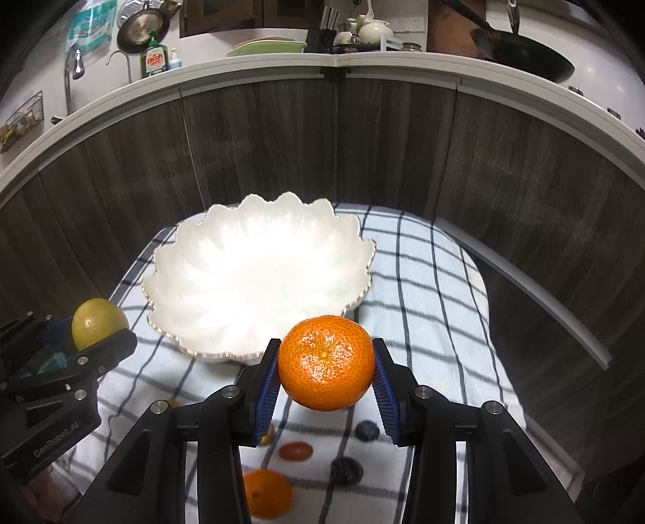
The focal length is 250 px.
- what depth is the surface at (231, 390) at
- 7.3 centimetres.
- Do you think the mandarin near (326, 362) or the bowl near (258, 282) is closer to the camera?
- The mandarin.
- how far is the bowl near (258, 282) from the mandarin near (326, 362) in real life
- 25.2 centimetres.
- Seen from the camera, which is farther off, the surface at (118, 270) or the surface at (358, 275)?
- The surface at (118, 270).
